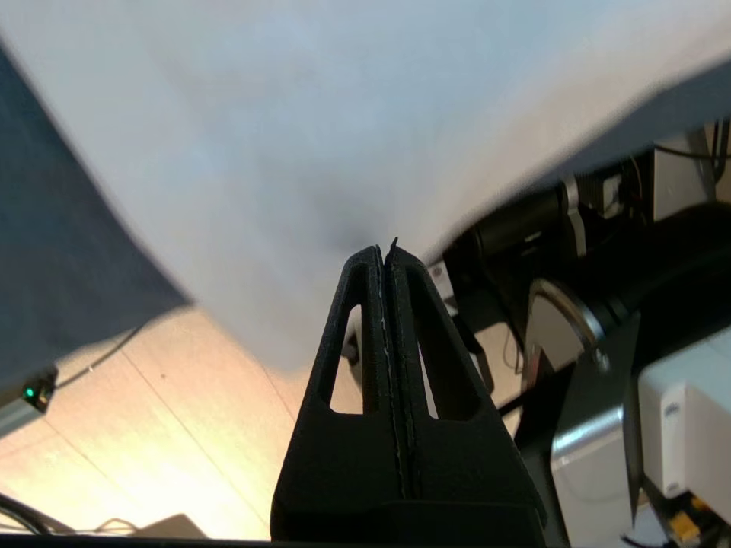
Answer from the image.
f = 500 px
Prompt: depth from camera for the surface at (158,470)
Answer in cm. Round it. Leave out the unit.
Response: 101

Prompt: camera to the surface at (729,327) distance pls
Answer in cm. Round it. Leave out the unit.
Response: 34

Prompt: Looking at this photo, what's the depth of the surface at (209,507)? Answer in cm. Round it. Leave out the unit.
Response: 114

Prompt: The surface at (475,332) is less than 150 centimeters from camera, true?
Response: Yes.

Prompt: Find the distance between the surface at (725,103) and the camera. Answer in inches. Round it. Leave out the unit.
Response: 9

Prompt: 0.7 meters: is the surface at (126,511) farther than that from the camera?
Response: Yes.

